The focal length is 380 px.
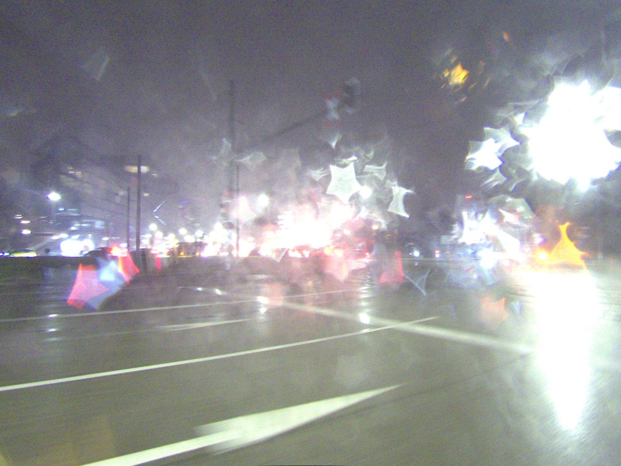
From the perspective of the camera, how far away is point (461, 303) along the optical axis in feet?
30.7

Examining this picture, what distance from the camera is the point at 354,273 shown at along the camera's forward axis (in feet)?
55.0

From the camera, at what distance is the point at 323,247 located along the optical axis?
4438cm

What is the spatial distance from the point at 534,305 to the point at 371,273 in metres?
8.46

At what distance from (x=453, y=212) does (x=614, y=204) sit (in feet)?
52.2

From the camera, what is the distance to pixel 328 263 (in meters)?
23.8

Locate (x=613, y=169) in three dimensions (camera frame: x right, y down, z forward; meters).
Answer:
(33.83, -6.80, 43.13)

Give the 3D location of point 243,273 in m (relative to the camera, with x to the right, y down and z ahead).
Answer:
(-3.10, 1.81, 17.56)

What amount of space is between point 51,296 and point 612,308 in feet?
44.9

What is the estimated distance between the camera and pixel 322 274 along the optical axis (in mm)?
16302

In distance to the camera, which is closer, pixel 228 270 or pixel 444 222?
pixel 228 270

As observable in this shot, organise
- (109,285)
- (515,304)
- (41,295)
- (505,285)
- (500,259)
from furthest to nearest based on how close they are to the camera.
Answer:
(500,259) → (505,285) → (109,285) → (41,295) → (515,304)

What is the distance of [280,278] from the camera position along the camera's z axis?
14.6 metres

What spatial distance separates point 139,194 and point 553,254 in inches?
1612

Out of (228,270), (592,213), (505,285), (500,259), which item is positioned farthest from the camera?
(500,259)

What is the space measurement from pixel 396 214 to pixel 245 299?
45.1m

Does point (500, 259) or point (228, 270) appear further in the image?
point (500, 259)

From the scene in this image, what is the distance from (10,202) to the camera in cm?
6063

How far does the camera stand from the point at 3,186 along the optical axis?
60.5m

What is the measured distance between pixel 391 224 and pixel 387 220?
0.82 m

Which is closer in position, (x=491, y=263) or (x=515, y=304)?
(x=515, y=304)

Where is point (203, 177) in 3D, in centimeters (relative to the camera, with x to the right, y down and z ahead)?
(-481, -239, 1714)

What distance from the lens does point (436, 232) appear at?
1831 inches
